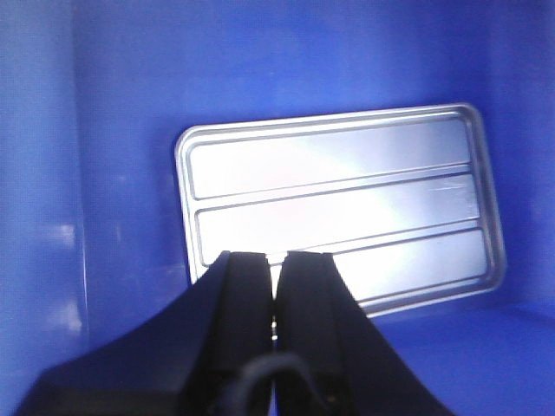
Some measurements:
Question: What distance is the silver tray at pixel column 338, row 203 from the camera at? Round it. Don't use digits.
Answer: Thirty centimetres.

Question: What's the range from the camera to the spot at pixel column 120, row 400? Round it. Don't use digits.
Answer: Five centimetres.

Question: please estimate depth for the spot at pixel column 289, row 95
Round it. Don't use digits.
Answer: Thirty centimetres.

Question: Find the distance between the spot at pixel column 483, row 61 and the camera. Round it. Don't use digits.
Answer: Thirty-five centimetres.

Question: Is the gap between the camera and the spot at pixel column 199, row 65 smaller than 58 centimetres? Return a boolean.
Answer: True

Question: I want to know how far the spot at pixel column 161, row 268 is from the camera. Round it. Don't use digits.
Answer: Twenty-seven centimetres.

